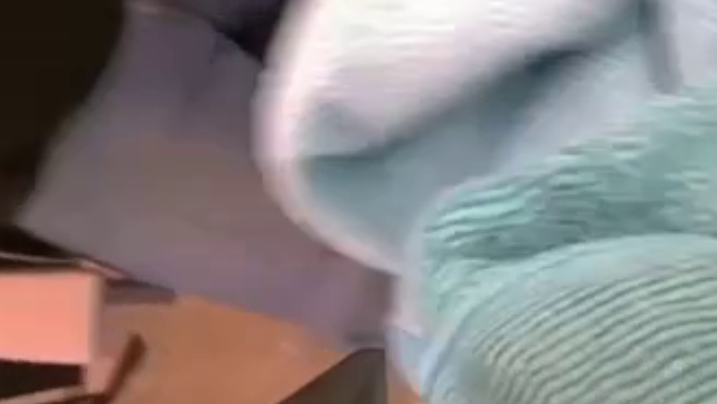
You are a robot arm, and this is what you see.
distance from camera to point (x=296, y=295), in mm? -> 652 mm
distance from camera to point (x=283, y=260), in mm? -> 651 mm
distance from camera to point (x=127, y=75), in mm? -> 705 mm
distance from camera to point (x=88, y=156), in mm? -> 711 mm
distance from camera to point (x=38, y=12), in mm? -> 658 mm
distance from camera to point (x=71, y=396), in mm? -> 1697 mm
